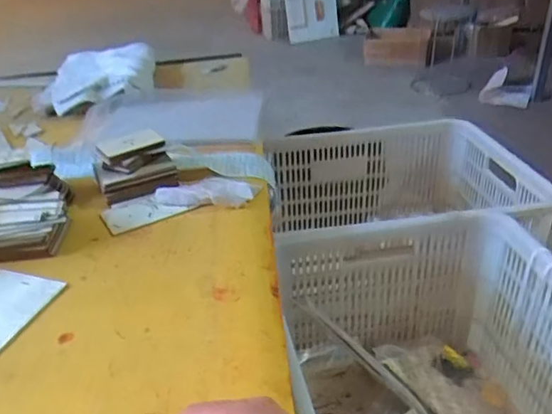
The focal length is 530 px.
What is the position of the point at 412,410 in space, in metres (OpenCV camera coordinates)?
(0.205, 0.305, 0.802)

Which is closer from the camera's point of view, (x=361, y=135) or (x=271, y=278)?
(x=271, y=278)

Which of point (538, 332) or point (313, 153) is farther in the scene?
point (313, 153)

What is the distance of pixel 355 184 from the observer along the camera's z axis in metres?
1.421

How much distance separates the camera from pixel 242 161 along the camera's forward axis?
0.954 meters

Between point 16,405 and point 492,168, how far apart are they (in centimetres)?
105.0

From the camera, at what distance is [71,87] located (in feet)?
4.106

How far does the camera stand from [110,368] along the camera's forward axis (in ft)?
1.720

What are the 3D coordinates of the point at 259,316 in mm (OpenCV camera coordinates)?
(-19, 122, 586)

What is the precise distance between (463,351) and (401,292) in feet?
0.575

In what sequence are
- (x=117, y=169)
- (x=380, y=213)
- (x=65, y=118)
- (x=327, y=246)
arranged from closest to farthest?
(x=117, y=169), (x=327, y=246), (x=65, y=118), (x=380, y=213)

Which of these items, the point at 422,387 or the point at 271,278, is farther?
the point at 422,387

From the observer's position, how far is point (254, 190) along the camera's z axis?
0.845 meters

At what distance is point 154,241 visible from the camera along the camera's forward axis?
0.733 meters

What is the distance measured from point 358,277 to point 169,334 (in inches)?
18.78

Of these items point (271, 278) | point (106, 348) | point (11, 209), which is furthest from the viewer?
point (11, 209)

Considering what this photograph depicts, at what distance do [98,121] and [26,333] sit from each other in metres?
0.685

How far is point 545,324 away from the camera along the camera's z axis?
807mm

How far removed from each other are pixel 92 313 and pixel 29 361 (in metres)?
0.088

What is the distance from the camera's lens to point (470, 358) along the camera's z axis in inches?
39.65

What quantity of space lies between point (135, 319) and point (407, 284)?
56.7 cm

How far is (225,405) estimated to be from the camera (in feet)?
1.033

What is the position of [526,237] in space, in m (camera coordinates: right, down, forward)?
(0.391, 0.048, 0.843)
